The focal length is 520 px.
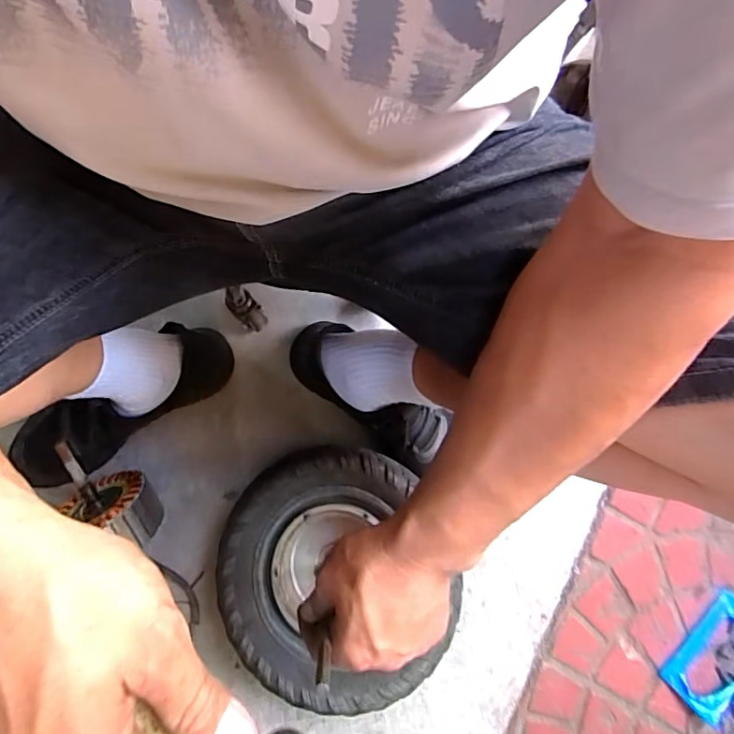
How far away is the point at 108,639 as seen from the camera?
194 mm

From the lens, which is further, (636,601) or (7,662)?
(636,601)

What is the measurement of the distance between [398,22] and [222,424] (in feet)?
1.794

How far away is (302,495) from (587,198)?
1.362 ft

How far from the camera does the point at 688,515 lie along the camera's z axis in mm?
686

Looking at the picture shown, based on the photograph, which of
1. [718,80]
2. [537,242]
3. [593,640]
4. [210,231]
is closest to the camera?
[718,80]

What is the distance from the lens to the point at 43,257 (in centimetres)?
30.3

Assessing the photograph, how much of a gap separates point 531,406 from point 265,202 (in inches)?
7.39

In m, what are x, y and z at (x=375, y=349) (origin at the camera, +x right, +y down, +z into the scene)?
(0.006, -0.020, 0.534)

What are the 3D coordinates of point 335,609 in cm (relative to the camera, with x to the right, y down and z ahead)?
(-2.5, 16.8, 38.2)

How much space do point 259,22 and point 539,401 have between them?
225mm

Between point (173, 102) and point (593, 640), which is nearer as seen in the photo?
point (173, 102)

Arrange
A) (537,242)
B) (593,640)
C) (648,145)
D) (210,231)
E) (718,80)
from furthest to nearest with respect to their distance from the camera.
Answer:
1. (593,640)
2. (210,231)
3. (537,242)
4. (648,145)
5. (718,80)

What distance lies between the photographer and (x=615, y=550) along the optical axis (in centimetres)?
67.2

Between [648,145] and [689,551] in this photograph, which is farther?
[689,551]

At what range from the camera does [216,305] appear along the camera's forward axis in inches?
27.12

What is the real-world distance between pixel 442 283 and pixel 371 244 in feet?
0.199

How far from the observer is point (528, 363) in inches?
11.18

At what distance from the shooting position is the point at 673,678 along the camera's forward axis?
26.28 inches

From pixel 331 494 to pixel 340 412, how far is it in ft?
0.382

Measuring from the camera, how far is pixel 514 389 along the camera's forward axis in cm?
29.0

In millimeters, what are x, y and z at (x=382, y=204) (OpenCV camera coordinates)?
(9, -114, 358)

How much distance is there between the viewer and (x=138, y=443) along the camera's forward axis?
642mm
